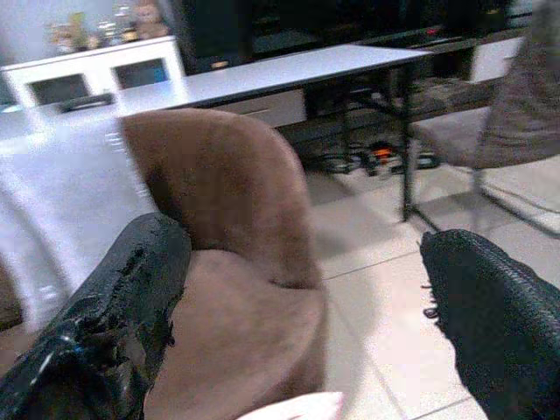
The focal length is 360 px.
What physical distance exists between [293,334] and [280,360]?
58 millimetres

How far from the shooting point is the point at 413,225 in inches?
59.56

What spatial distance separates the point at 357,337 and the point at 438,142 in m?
0.740

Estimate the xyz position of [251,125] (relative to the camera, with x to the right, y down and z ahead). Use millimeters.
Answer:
(-68, -198, 880)

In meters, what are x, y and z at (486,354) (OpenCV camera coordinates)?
(0.043, 0.031, 0.074)

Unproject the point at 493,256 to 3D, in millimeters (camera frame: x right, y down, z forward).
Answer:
(46, 11, 76)

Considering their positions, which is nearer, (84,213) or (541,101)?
(84,213)

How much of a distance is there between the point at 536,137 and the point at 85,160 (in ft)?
3.935

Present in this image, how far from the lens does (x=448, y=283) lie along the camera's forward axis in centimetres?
8.9

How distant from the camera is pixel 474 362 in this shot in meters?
0.078

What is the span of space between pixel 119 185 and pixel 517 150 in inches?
43.84

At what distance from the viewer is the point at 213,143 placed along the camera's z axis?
2.947ft

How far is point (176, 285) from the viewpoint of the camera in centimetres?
8.6

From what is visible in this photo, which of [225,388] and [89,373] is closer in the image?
[89,373]

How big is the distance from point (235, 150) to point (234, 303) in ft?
1.163

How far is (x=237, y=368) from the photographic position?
2.060ft

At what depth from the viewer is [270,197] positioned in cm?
75.0

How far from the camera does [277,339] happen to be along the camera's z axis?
677 millimetres

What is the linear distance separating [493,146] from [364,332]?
0.688m

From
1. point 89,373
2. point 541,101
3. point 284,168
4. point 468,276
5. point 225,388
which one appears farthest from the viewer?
point 541,101

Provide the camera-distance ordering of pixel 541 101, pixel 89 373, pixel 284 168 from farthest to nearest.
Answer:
pixel 541 101 > pixel 284 168 > pixel 89 373

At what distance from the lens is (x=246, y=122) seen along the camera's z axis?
898 mm

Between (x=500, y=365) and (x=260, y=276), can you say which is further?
(x=260, y=276)
